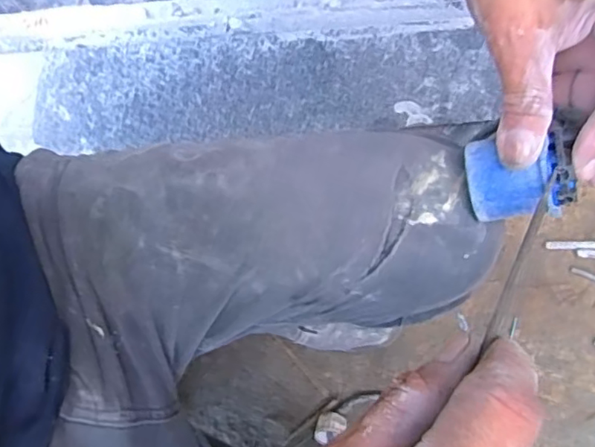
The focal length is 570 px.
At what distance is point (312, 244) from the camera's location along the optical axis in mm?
318

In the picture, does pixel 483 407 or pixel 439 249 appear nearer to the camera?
pixel 483 407

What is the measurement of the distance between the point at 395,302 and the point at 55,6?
0.72 meters

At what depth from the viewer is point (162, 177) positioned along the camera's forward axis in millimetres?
357

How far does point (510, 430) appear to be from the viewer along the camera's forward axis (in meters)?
0.15

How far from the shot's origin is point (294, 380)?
723 mm

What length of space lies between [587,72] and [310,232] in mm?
170

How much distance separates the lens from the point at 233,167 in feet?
1.14

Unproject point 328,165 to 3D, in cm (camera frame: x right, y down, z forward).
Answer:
(1.8, -3.4, 32.8)

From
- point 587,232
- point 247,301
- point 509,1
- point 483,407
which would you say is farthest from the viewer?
point 587,232

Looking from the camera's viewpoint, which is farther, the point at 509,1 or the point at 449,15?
the point at 449,15

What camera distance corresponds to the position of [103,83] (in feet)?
2.68

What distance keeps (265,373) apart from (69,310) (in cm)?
39.5

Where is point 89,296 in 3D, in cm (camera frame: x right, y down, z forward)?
(-13.9, 4.8, 38.4)

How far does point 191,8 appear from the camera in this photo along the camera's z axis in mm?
825

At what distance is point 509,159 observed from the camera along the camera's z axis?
26.9 cm

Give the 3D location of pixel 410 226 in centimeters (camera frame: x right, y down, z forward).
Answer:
(6.0, 0.1, 30.1)

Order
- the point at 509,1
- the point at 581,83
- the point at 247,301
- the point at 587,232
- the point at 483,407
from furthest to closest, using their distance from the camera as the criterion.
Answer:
the point at 587,232 → the point at 247,301 → the point at 581,83 → the point at 509,1 → the point at 483,407

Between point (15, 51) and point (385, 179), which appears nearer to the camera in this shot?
point (385, 179)

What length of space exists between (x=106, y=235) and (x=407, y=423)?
0.799 ft

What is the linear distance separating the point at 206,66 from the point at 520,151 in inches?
24.51

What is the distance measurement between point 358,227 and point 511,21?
12.6cm

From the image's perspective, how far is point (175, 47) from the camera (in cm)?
80.0
